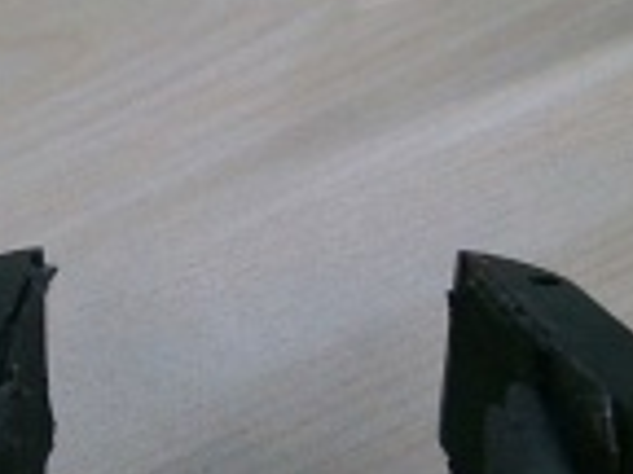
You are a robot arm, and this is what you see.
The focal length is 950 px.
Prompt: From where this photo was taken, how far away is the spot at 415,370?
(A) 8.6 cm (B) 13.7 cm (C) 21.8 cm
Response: (B)

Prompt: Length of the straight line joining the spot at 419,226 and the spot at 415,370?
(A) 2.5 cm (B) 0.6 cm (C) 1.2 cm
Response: (A)

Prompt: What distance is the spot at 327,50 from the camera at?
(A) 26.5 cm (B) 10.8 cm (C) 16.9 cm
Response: (C)

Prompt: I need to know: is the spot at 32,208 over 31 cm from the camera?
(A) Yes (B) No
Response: (B)

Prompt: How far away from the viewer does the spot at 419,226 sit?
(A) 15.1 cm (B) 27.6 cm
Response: (A)

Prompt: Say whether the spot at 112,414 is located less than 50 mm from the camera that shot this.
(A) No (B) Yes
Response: (A)

